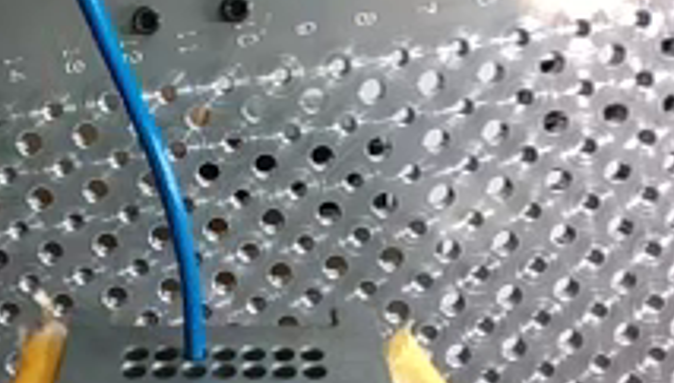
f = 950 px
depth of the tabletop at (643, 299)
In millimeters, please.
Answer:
359 mm
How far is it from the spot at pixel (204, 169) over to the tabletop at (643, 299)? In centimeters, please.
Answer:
16.4 cm
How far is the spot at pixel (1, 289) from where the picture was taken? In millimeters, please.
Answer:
330 mm
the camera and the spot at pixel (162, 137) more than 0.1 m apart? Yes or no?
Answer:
yes
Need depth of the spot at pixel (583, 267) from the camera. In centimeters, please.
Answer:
35.4 cm
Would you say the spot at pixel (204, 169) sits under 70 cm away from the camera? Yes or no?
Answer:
yes
